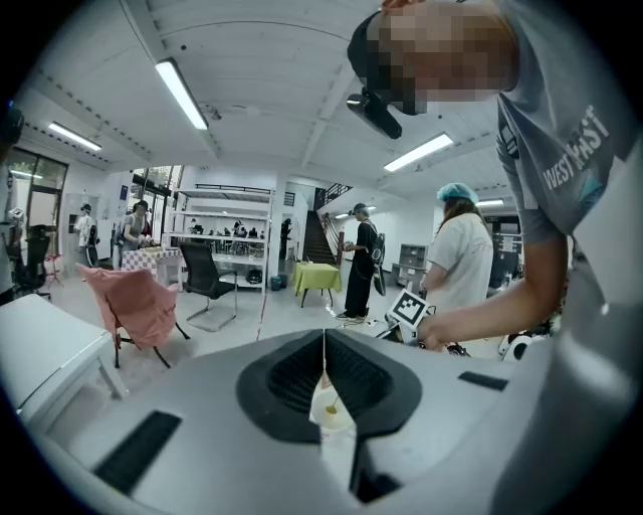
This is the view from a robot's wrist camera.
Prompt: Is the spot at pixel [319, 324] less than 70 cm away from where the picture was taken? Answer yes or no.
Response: no

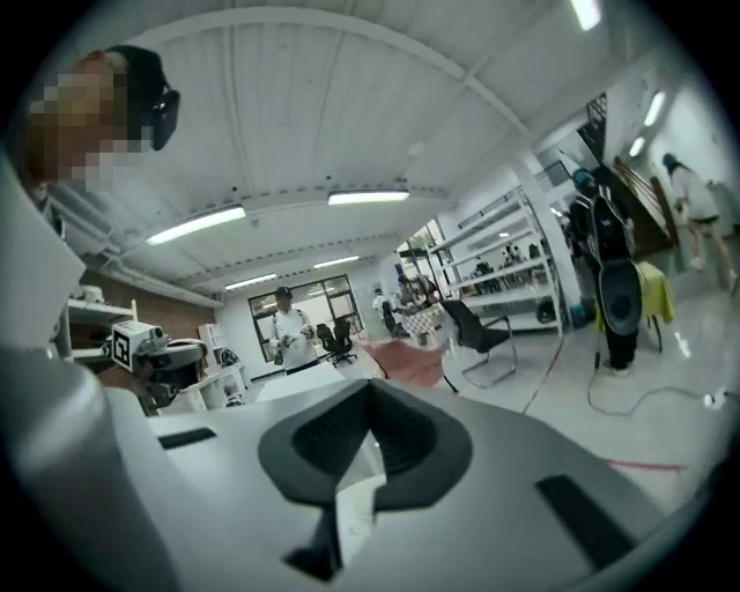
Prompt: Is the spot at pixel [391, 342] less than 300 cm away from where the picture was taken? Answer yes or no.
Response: yes

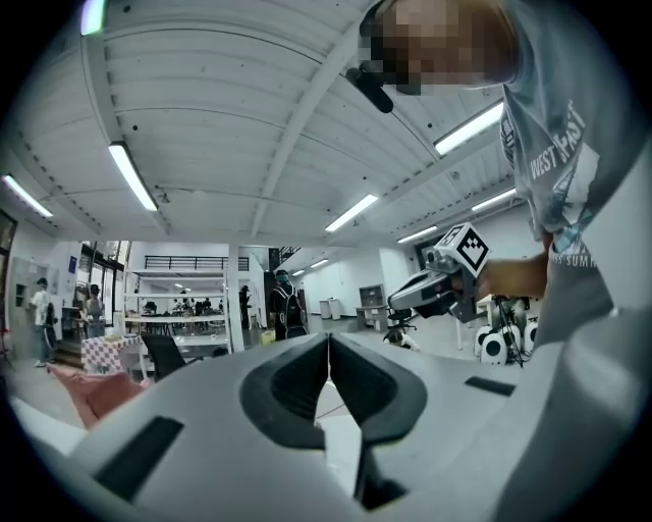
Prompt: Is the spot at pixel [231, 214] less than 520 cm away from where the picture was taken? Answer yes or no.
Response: yes

